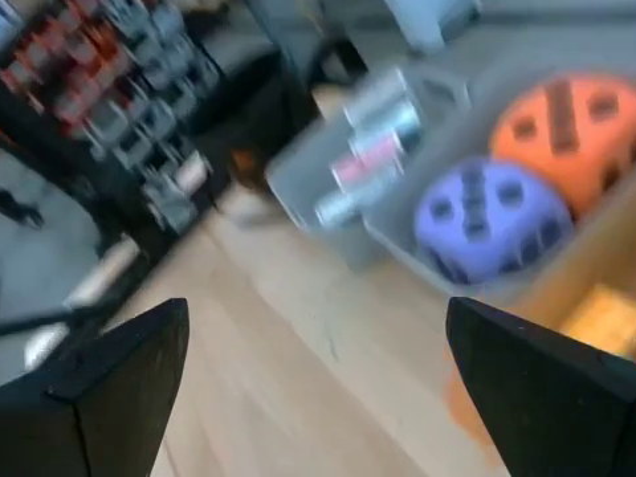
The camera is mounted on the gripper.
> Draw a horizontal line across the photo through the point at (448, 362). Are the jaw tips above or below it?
above
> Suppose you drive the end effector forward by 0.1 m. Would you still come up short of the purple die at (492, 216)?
yes
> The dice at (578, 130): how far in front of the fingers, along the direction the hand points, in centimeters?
19.2 cm
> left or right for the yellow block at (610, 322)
right
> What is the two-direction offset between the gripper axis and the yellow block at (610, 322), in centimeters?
right 19.6 cm, down 8.3 cm
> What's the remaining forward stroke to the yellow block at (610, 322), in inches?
5.2 in
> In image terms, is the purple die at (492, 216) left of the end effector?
no
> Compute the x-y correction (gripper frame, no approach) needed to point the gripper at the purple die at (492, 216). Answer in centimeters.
right 13.3 cm, down 2.8 cm
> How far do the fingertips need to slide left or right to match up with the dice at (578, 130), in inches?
right 7.4 in
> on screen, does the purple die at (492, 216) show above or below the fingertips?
above
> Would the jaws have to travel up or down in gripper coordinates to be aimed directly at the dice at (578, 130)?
up
